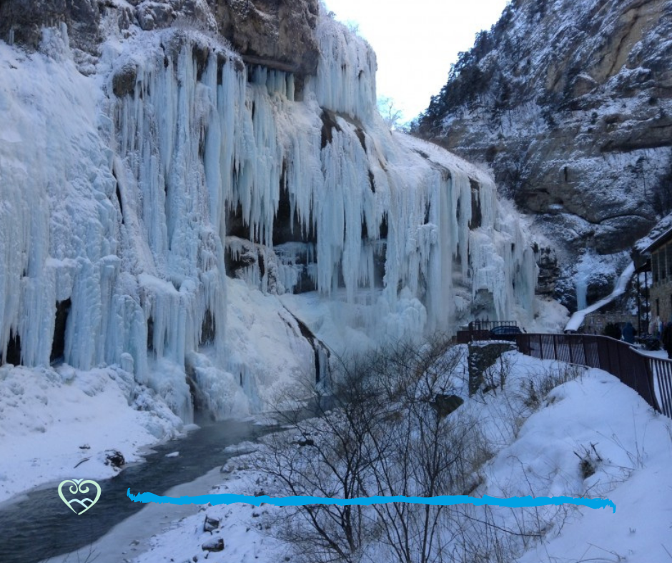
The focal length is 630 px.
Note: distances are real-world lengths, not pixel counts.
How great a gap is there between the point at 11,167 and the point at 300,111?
16.7 metres

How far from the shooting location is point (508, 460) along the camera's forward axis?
31.1 feet

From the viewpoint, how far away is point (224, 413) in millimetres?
20422

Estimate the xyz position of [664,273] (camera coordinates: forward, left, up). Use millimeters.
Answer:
(28891, -15037, 376)

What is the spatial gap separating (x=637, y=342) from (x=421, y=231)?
12.0 m

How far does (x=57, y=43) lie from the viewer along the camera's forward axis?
66.8 ft

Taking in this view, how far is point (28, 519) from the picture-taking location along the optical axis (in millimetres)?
10367

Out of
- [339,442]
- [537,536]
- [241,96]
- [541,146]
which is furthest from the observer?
[541,146]

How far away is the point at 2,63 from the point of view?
60.9 ft

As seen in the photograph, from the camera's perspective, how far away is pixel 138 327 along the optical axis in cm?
1880

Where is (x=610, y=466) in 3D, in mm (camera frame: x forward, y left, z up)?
(6883, -2990, -2023)

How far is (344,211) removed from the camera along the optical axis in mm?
29938

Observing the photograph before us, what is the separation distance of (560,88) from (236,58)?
108 feet

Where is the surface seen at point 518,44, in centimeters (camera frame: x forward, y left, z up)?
(5534, -1602, 2078)

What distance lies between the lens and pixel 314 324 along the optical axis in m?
30.0

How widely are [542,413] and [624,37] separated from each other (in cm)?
4565

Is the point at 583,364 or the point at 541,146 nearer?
the point at 583,364

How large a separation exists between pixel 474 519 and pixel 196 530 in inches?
207

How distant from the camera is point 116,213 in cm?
1934

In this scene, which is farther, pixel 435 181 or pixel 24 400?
pixel 435 181

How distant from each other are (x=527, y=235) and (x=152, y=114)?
2638 cm

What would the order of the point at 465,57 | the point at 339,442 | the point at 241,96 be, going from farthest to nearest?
the point at 465,57 → the point at 241,96 → the point at 339,442

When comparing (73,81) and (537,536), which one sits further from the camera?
(73,81)
